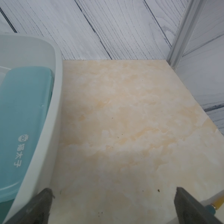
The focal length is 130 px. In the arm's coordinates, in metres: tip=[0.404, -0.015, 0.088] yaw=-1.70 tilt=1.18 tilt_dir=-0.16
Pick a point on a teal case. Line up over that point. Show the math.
Teal case: pixel (1, 135)
Spot straight below the gripper: (110, 205)
Error right in the image ~ -0.132 m
Error up in the image ~ 0.054 m
Image right, in the arm's axes = (cos(yaw), sin(yaw)) = (cos(-1.70), sin(-1.70)) = (-0.129, -0.992)
Image up, in the arm's axes = (-sin(yaw), cos(yaw)) = (0.992, -0.129)
Move = error right * image right + error up * image up = -0.132 * (-0.129, -0.992) + 0.054 * (0.992, -0.129) = (0.071, 0.124) m
New position = tip + move = (0.404, -0.015) + (0.071, 0.124) = (0.475, 0.109) m
Length of the move = sqrt(0.071**2 + 0.124**2) = 0.143 m
Lined up to begin with (within 0.02 m)? 0.143 >= 0.02, so no
